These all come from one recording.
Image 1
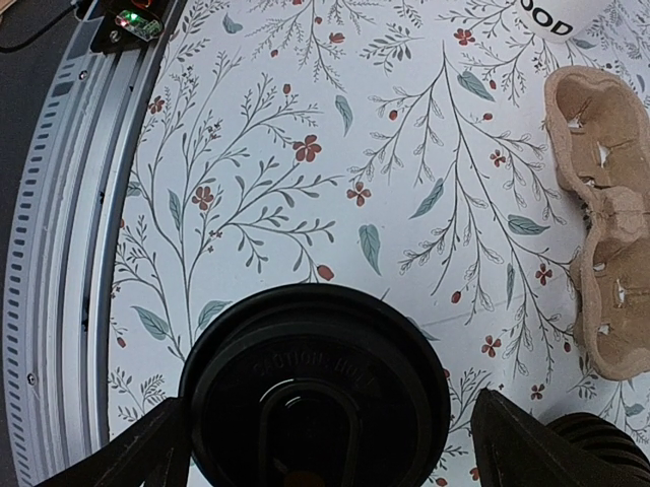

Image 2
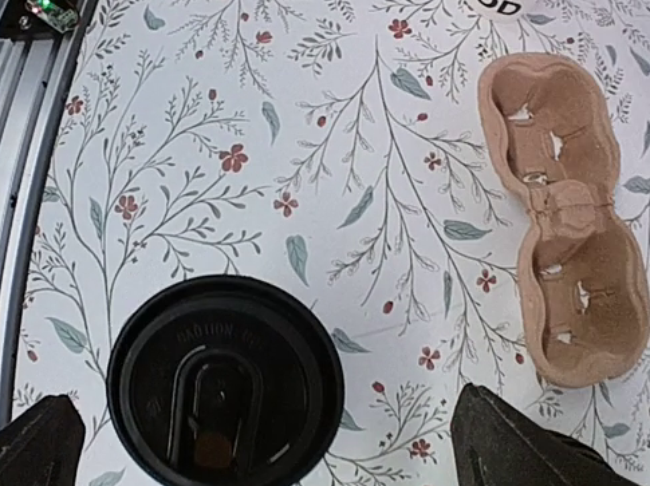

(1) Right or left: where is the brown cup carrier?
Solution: right
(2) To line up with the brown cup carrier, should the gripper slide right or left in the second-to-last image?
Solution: right
